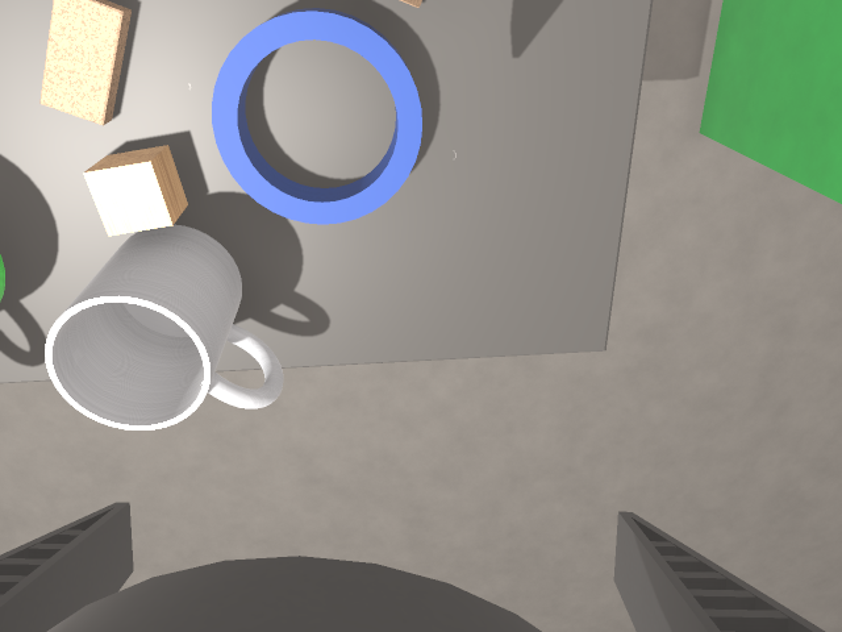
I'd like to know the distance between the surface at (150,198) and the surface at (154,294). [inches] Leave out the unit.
2.2
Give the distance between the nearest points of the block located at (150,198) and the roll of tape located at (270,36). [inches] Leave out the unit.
1.2
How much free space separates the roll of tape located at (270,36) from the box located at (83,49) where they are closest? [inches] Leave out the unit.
1.8
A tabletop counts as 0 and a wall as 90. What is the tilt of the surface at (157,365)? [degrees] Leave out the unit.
90
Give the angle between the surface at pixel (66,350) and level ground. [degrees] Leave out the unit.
90
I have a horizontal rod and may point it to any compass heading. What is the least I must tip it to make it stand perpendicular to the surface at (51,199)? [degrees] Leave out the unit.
90
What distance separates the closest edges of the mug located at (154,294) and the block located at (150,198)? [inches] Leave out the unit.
0.3
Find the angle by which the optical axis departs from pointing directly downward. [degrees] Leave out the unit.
28
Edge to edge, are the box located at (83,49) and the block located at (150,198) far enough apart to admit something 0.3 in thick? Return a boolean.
True
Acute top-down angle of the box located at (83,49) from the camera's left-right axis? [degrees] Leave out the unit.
68
